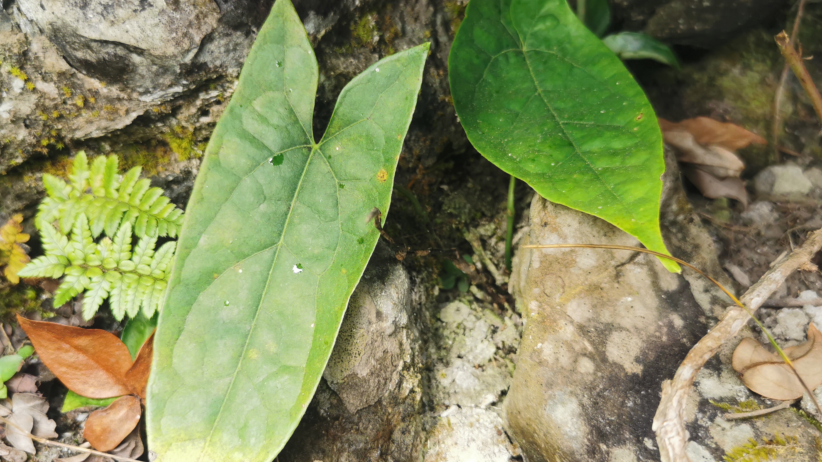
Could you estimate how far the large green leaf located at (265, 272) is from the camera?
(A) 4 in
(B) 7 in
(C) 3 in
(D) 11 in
(B)
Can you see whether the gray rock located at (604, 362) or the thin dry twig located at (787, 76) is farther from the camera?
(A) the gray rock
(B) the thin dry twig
(B)
